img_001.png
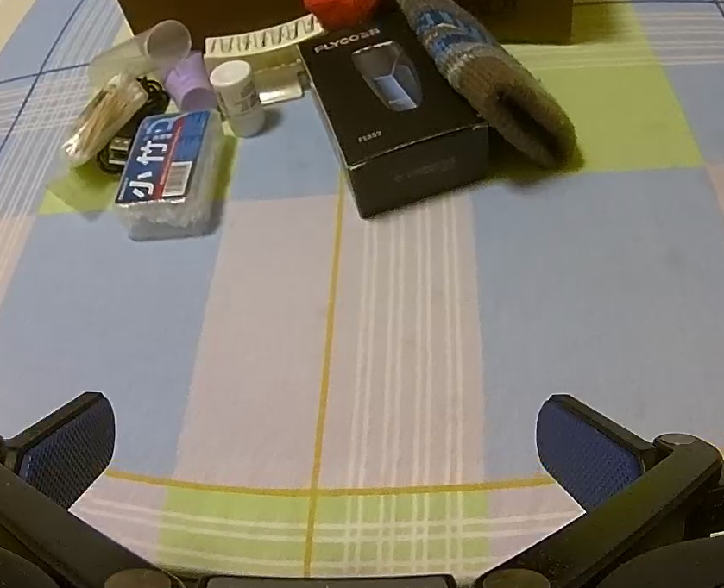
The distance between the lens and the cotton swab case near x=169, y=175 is 35.0 centimeters.
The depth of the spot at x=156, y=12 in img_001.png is 40.4 centimeters.
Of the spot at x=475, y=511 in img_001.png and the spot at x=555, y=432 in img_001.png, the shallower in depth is the spot at x=555, y=432 in img_001.png.
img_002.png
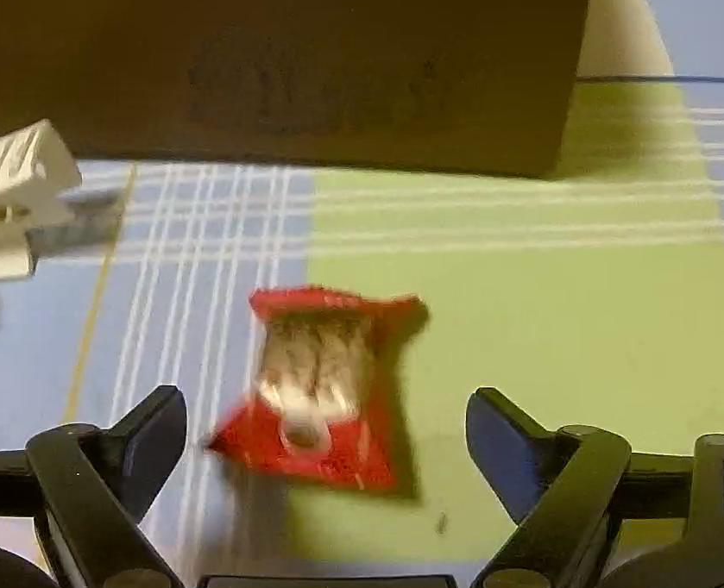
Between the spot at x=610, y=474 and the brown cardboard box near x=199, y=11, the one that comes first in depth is the spot at x=610, y=474.
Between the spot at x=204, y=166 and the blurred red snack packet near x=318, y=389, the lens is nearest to the blurred red snack packet near x=318, y=389.
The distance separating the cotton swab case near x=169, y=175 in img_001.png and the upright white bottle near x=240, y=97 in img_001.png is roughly 6.6 centimeters.
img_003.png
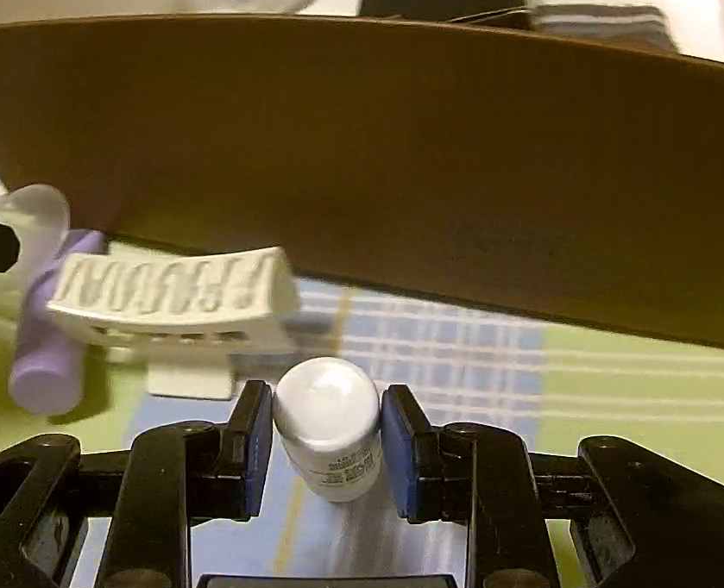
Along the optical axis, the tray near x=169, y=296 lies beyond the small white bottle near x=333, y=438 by 7.0 centimeters.
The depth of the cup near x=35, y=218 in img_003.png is 24.6 centimeters.
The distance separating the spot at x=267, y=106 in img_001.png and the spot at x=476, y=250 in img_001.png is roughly 17.9 centimeters.
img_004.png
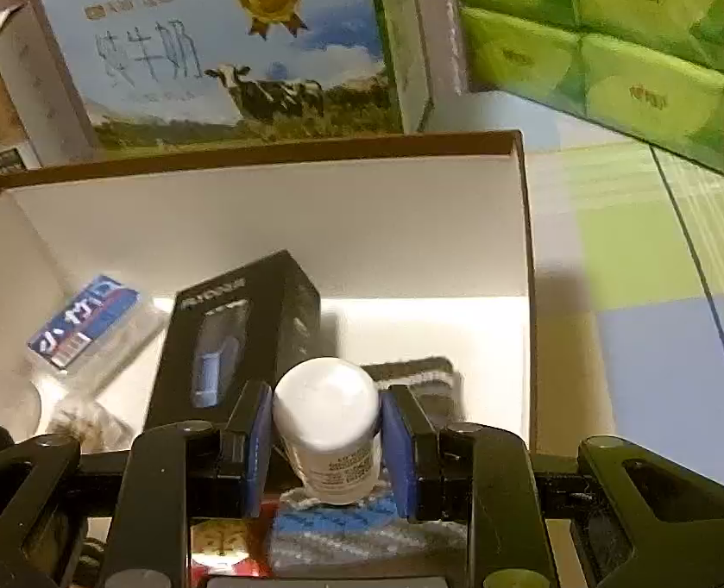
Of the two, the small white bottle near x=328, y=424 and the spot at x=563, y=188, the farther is the spot at x=563, y=188.
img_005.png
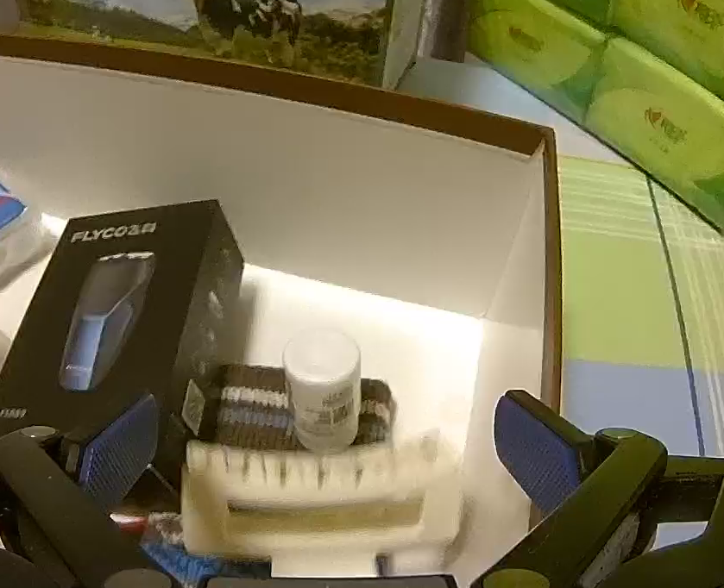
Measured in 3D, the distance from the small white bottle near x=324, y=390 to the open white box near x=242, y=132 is 11.5 centimeters.
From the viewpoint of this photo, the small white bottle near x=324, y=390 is 21.1 centimeters away.
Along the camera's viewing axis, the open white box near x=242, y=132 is 25.6 centimeters out.
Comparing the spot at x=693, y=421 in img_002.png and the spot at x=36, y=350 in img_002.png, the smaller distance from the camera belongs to the spot at x=693, y=421 in img_002.png.
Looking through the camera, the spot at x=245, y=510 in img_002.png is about 16.7 centimeters away.
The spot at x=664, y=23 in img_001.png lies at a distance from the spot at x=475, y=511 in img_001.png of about 35.0 centimeters.
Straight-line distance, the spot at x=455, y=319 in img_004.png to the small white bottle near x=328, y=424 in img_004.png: 23.9 centimeters.
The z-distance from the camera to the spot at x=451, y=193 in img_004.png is 31.8 centimeters.
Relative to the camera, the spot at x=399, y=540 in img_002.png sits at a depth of 15.9 centimeters.
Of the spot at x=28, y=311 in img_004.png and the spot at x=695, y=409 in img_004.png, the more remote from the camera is the spot at x=28, y=311 in img_004.png.
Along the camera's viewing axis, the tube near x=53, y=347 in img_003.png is 20.3 centimeters out.
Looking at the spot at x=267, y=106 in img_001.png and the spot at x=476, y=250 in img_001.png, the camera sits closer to the spot at x=476, y=250 in img_001.png.
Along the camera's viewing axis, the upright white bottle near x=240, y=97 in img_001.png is 37.0 centimeters out.
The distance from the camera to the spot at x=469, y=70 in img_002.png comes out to 16.6 centimeters.
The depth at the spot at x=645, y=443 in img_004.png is 28.1 centimeters.
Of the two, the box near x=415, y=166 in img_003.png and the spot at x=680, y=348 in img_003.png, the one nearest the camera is the box near x=415, y=166 in img_003.png.
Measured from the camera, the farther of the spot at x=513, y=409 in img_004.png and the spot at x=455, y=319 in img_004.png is the spot at x=455, y=319 in img_004.png.
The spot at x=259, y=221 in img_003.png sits 21.4 centimeters from the camera.
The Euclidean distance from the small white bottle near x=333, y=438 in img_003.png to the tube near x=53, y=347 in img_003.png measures 12.8 centimeters.
